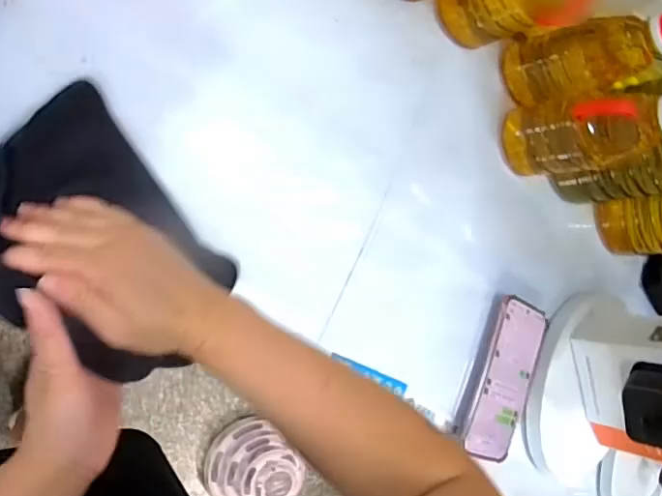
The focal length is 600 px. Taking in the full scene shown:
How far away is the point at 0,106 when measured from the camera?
13.88 inches

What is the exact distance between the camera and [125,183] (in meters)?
0.395

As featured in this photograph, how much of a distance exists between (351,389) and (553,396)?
33.4cm

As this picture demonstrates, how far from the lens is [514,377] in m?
0.582

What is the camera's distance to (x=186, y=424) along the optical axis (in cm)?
125.9

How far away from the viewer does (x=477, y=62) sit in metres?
0.578

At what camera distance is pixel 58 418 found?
30.8cm

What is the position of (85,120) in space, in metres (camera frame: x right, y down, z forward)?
(-0.166, -0.088, 0.376)

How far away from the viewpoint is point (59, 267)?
33.3 centimetres

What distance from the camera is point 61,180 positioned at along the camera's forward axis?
0.368 meters

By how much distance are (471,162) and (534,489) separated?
0.360 meters

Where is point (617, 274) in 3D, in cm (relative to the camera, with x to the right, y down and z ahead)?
(38.1, 3.7, 71.4)

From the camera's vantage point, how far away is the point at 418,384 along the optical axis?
53.9 cm

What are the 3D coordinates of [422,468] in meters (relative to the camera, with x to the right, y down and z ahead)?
(0.062, 0.132, 0.344)
